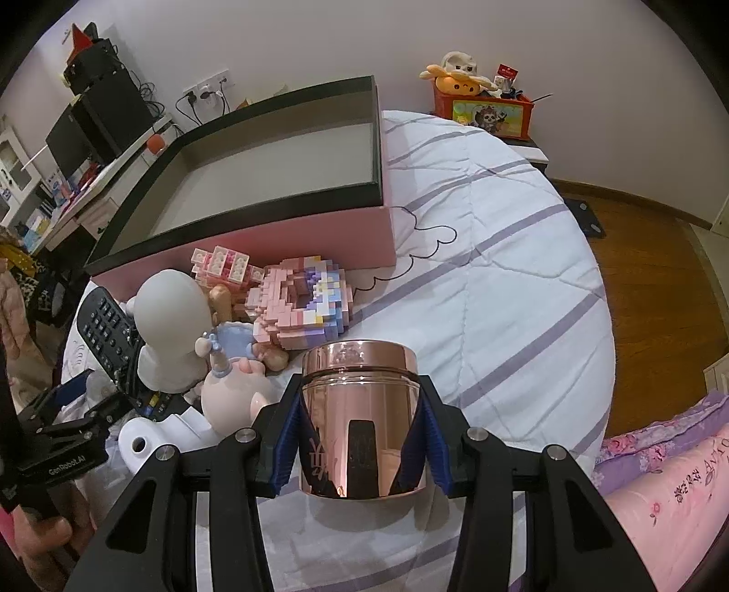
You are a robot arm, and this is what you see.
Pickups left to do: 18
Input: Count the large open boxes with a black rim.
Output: There is one large open box with a black rim.
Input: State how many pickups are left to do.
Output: There are 18 pickups left to do.
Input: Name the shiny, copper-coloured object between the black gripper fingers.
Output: A metallic canister
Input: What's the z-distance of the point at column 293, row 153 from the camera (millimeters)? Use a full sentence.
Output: From where the picture was taken, the point at column 293, row 153 is about 259 mm away.
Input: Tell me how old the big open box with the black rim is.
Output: Can't tell from the photo
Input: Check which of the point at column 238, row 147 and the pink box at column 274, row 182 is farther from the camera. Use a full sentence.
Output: Ranking the point at column 238, row 147 and the pink box at column 274, row 182 by depth, the farther comes out as the point at column 238, row 147.
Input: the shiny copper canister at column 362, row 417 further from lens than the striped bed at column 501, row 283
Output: No.
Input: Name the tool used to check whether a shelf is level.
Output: A spirit level
